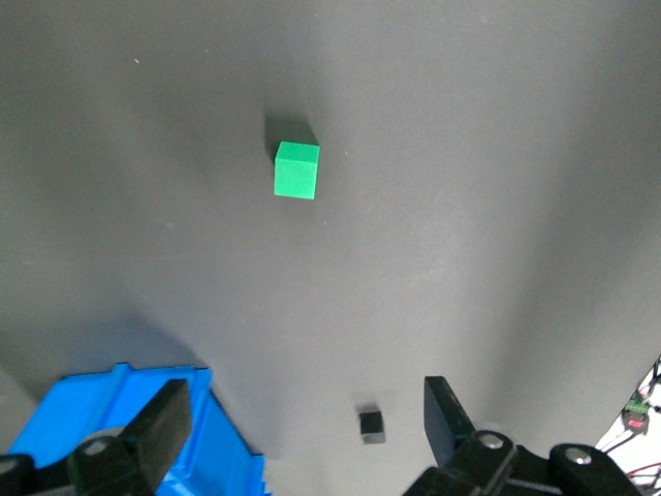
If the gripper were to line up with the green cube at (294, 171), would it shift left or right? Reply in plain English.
To center on the green cube at (294, 171), the arm must translate left.
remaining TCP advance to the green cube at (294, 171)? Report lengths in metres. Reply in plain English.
Measured along the approach axis, the fingertips are short of the green cube at (294, 171) by 0.182 metres.
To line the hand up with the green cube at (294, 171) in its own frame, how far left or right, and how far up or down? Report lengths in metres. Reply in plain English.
The in-plane displacement from the gripper axis to the green cube at (294, 171) amounts to 0.023 metres left and 0.115 metres up.
